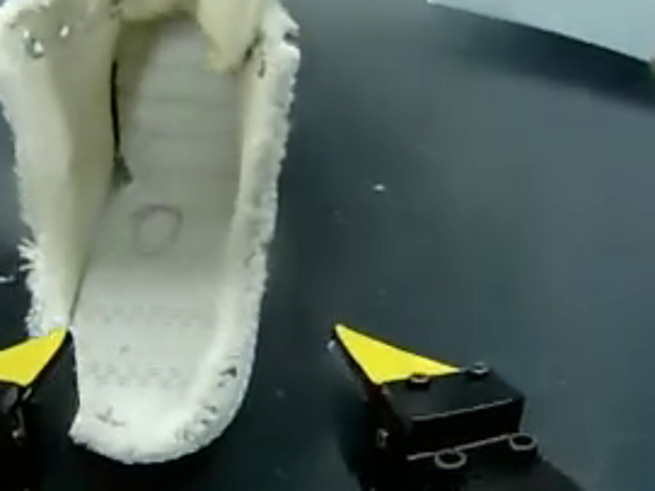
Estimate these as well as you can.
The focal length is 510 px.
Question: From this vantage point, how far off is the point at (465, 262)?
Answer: Roughly 25.0 cm from the viewpoint.

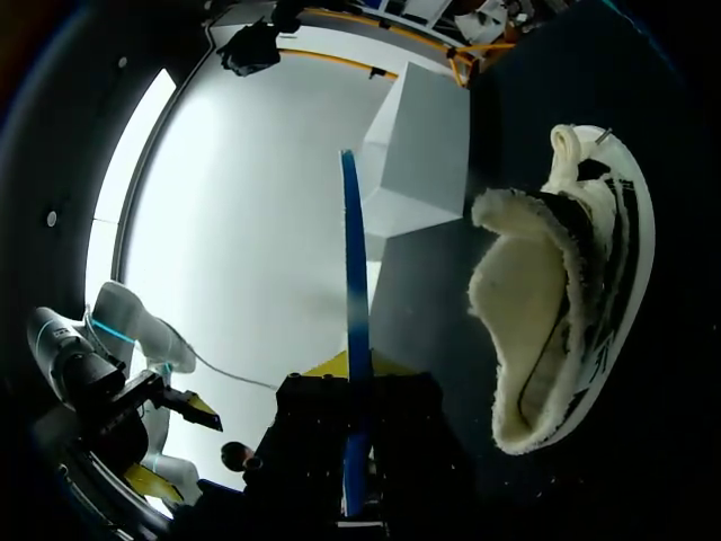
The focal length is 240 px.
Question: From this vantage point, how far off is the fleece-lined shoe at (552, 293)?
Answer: Roughly 13.0 cm from the viewpoint.

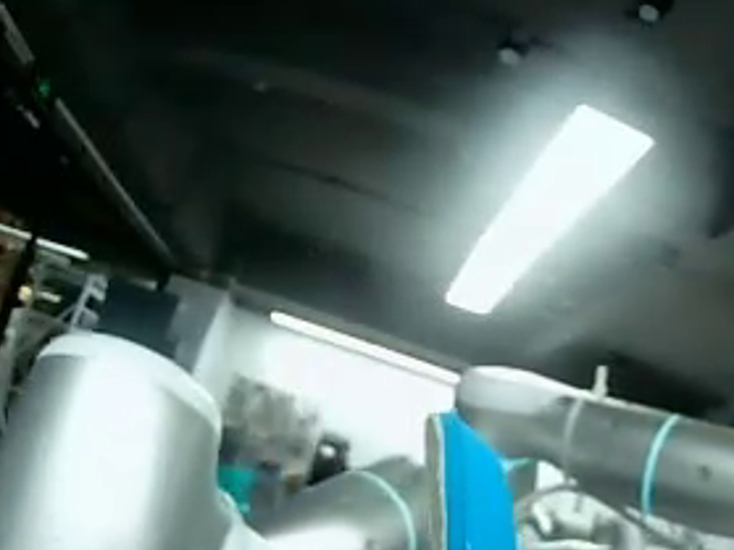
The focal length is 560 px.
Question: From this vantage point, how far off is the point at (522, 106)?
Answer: Roughly 236.6 cm from the viewpoint.

